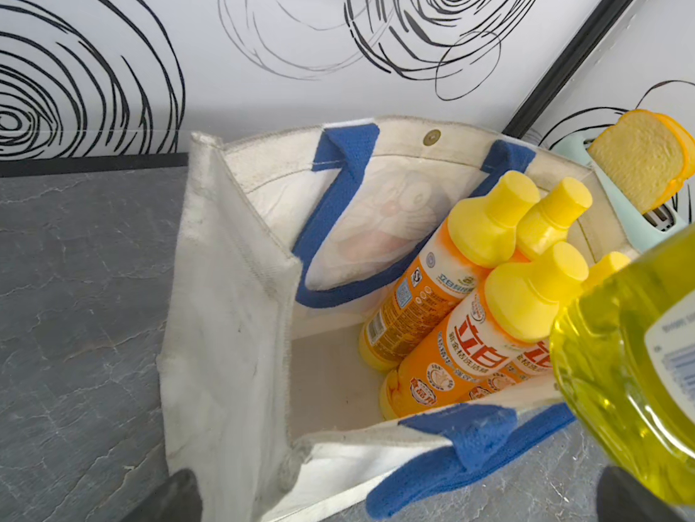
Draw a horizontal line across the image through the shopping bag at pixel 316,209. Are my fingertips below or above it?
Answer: below
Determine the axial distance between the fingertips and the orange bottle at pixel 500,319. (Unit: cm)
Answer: about 16.1 cm
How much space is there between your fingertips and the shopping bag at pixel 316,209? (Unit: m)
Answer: about 0.188 m
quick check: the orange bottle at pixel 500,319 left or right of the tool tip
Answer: right
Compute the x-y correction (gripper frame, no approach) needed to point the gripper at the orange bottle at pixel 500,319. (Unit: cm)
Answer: right 6.7 cm; down 7.7 cm
